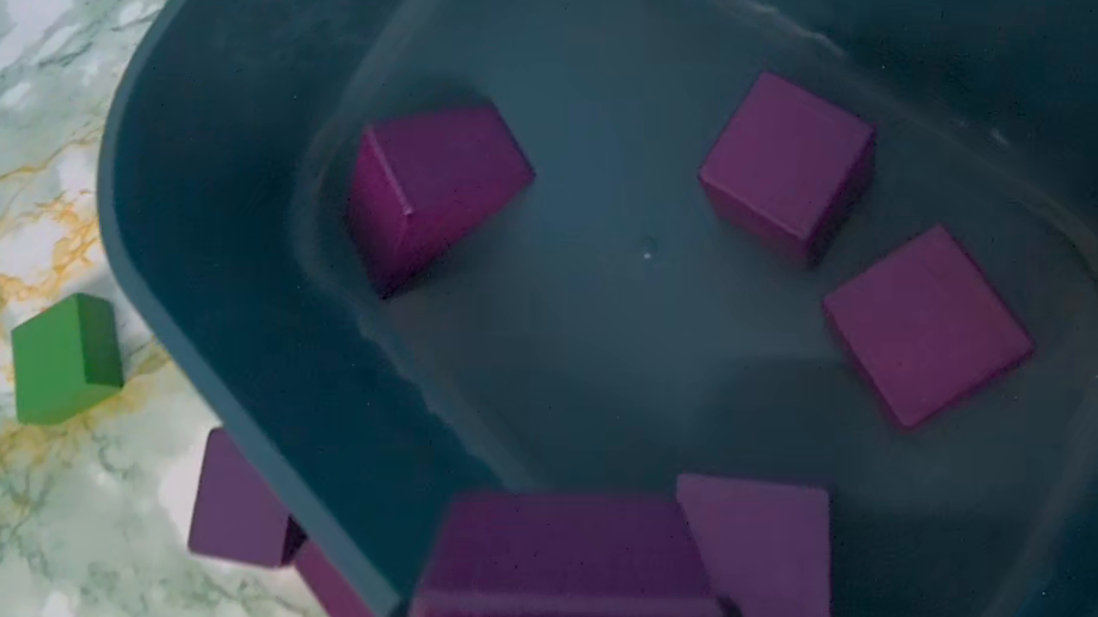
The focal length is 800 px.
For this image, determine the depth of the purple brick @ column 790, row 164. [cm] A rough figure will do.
18
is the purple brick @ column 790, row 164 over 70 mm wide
no
